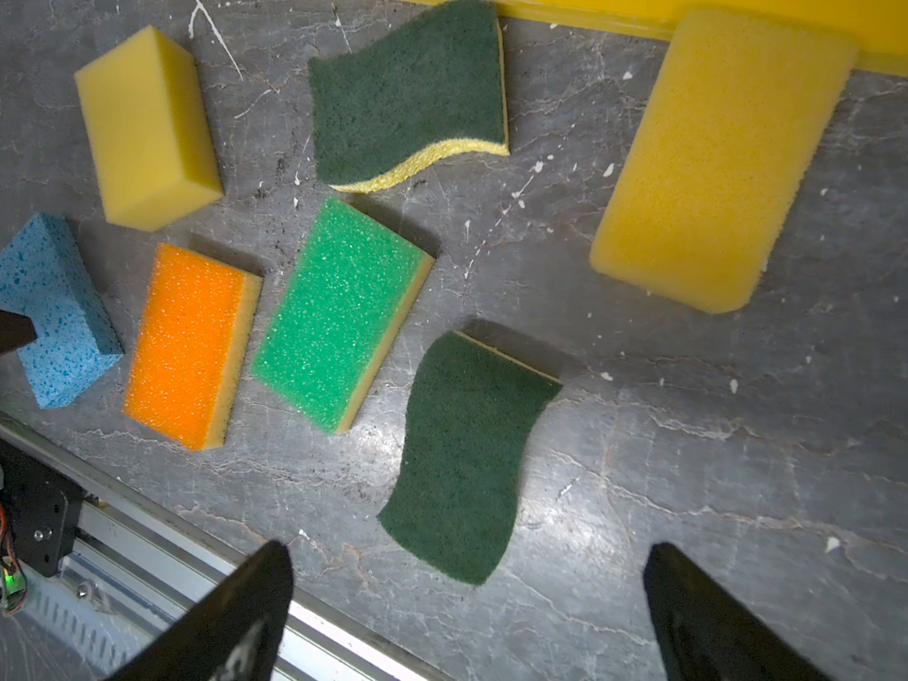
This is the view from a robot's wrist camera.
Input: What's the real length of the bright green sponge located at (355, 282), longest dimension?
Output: 11.2cm
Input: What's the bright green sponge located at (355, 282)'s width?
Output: 6.9cm
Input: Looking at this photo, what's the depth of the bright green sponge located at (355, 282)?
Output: 21.6cm
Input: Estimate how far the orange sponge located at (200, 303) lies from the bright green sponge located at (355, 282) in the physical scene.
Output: 11.2cm
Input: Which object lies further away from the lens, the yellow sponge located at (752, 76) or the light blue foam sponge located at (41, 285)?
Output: the light blue foam sponge
